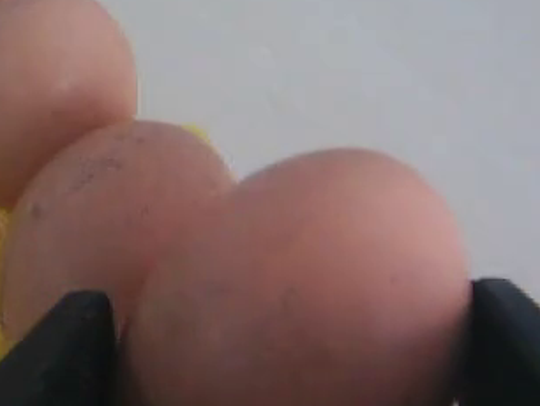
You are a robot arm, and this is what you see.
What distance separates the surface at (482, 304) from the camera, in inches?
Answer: about 4.3 in
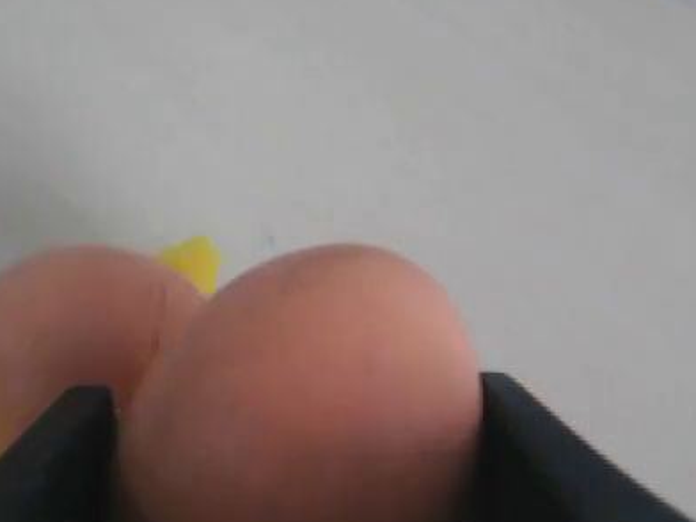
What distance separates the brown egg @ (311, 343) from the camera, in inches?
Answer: about 3.9 in
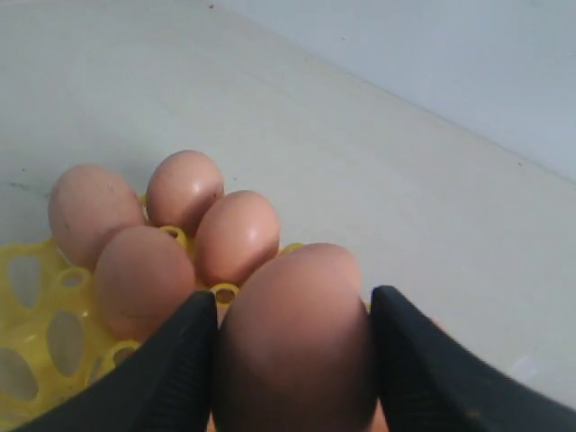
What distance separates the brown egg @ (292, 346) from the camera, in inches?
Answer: about 3.8 in
